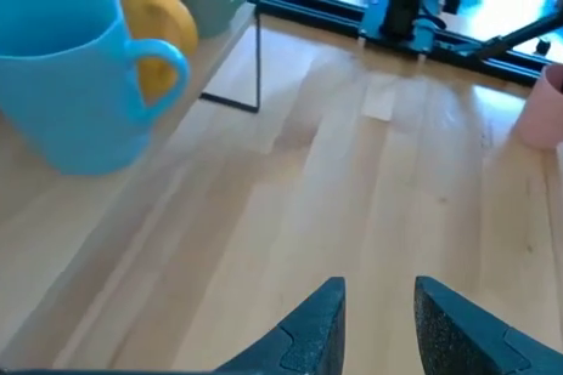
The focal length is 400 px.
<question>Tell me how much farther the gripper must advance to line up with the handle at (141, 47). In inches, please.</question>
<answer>6.1 in.</answer>
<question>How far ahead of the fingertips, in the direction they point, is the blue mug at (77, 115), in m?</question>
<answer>Around 0.137 m to go.</answer>
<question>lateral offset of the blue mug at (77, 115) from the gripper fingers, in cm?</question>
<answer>Looks like 16.4 cm left.</answer>
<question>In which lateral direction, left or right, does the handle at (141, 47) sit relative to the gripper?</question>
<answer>The handle at (141, 47)? left.</answer>
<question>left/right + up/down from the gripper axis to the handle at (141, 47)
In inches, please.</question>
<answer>Move the gripper 5.0 in left and 2.9 in up.</answer>
